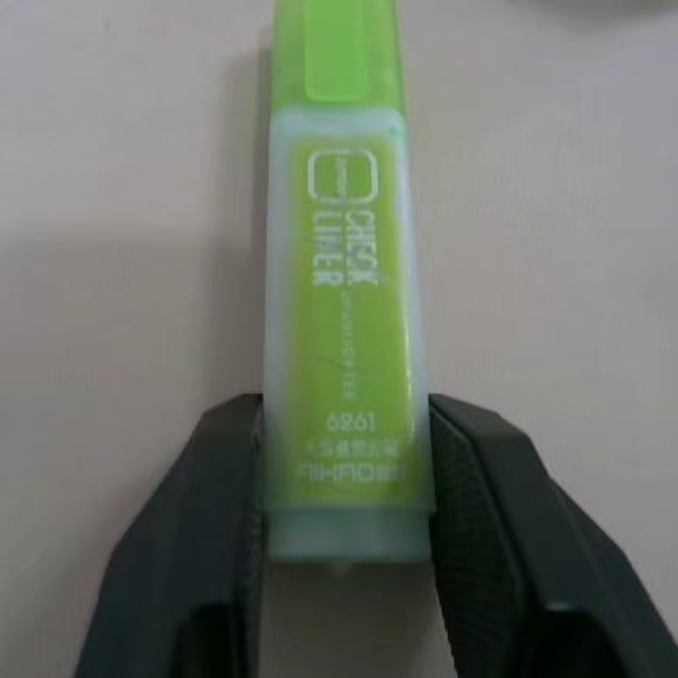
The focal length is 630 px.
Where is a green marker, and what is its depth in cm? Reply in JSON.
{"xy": [345, 388], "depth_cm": 9.0}
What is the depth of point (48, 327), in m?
0.115
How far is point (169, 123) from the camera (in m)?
0.127
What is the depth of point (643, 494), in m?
0.097
